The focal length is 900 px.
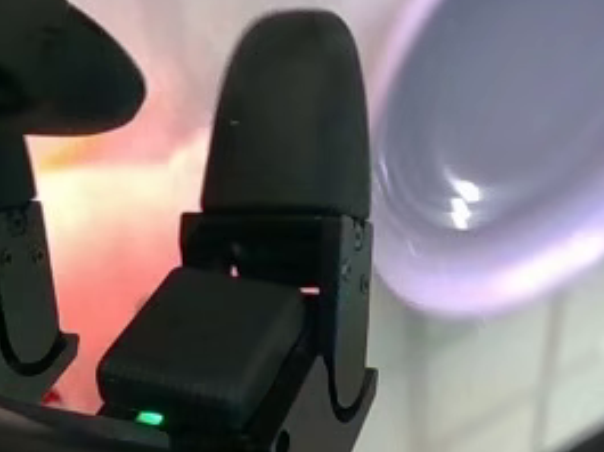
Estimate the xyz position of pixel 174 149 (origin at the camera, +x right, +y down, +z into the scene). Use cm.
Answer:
(-4.1, -2.4, 28.5)

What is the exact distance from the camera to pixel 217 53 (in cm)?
27.4

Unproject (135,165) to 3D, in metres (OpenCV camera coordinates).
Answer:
(-0.052, -0.019, 0.280)

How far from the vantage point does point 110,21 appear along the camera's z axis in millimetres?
249

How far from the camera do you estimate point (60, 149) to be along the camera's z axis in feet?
0.857

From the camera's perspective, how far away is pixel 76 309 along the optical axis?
29.8cm

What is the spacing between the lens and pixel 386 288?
0.386m

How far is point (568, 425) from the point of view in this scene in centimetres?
56.7

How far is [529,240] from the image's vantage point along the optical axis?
397mm

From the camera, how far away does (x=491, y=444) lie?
524mm

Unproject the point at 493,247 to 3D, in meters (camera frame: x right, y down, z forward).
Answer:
(0.081, 0.010, 0.388)

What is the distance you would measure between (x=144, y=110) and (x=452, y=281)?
0.158m

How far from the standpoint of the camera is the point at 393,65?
0.301 metres
